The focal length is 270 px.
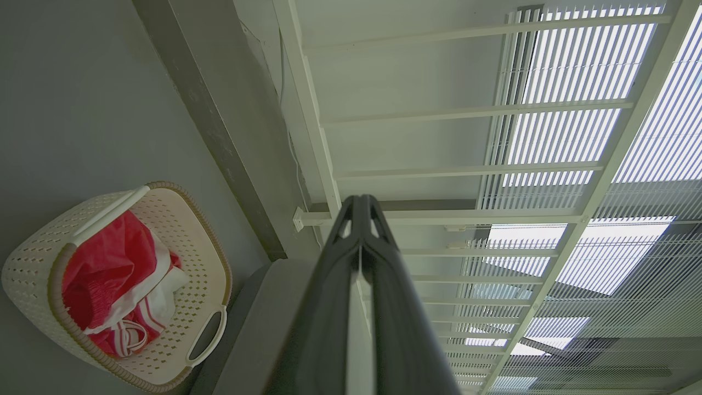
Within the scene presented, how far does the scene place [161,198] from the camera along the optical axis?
1.380 ft

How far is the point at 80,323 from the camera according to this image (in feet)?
1.125

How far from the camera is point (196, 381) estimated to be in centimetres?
56.0

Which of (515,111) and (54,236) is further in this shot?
(515,111)

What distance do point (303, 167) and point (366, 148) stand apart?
0.923ft

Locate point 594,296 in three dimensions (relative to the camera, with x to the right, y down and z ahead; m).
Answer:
(1.304, 0.579, 1.349)

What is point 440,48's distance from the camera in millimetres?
844

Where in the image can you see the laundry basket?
[32, 264]

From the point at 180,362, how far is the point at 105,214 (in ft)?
0.912

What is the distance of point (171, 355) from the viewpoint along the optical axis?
431 millimetres

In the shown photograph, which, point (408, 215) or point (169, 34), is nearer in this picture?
point (169, 34)

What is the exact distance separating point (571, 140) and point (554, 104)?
1.155ft

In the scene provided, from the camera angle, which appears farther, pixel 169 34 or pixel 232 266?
pixel 232 266

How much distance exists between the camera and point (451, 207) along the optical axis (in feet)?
3.971

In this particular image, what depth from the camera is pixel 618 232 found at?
3.656ft

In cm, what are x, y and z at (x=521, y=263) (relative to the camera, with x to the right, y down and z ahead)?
(75.0, 33.0, 114.1)

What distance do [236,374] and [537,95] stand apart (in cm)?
112.1

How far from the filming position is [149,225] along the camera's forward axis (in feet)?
1.508
